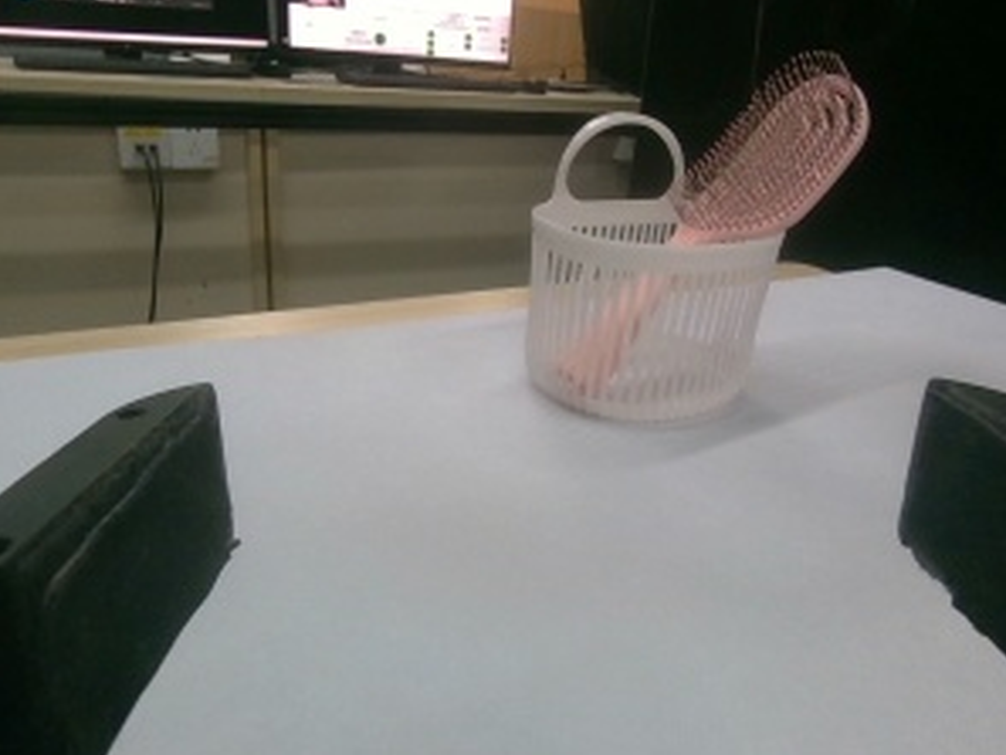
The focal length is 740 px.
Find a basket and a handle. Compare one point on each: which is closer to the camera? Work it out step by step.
Basket: pixel (648, 303), depth ~ 33.8 cm
Handle: pixel (618, 120), depth ~ 38.8 cm
Depths: 33.8 < 38.8
Closer: basket
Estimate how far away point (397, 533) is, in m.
0.276
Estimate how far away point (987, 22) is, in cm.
100.7
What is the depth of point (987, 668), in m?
0.234
